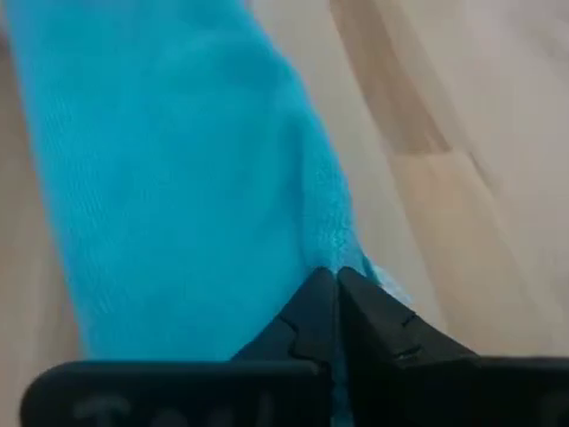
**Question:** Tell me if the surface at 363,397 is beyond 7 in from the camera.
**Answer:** no

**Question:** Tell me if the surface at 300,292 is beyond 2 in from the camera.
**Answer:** yes

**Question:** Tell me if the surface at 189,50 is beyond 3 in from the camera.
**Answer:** yes

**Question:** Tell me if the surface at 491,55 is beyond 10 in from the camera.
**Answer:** no

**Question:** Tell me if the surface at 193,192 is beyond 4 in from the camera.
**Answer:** yes

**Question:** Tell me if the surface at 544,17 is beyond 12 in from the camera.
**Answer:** no

